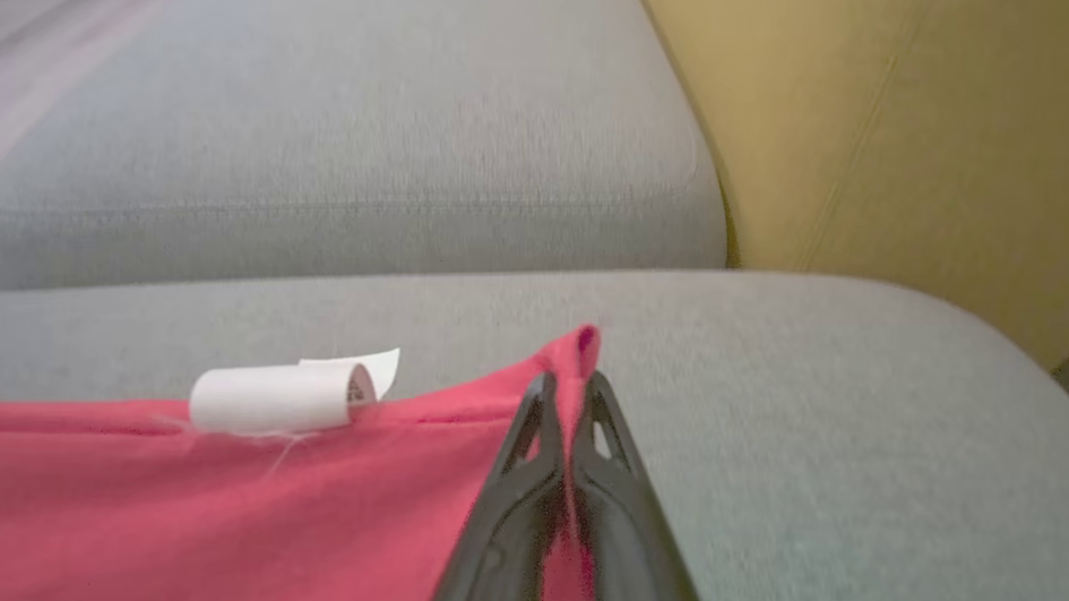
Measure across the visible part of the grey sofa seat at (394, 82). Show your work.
Physical size ≈ 48.9 cm
Edges: (70, 93), (673, 74)
Size in the image = √((673 - 70)² + (93 - 74)²) = 603 px
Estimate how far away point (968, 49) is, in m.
0.27
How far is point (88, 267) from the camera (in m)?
0.36
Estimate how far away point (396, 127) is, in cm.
38.5
